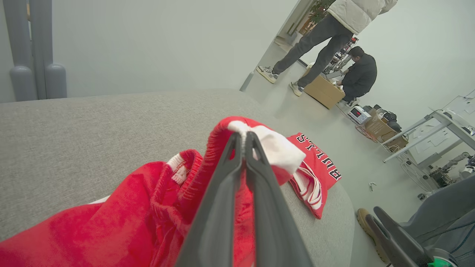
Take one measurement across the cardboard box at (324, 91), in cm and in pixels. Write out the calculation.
Real span ≈ 29.1 cm
Edge pixels: (318, 101), (330, 83)
Apparent span = √((330 − 318)² + (101 − 83)²) = 22 px
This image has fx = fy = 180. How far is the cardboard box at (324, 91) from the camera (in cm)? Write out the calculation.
Distance = focal length × real span ÷ apparent span = 180 × 29.1 ÷ 22 = 238.1 cm
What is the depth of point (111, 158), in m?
0.21
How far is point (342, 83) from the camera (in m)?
2.72
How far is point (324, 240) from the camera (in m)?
0.30
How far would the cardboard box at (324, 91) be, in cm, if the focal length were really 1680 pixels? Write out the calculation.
Distance = focal length × real span ÷ apparent span = 1680 × 29.1 ÷ 22 = 2222.2 cm
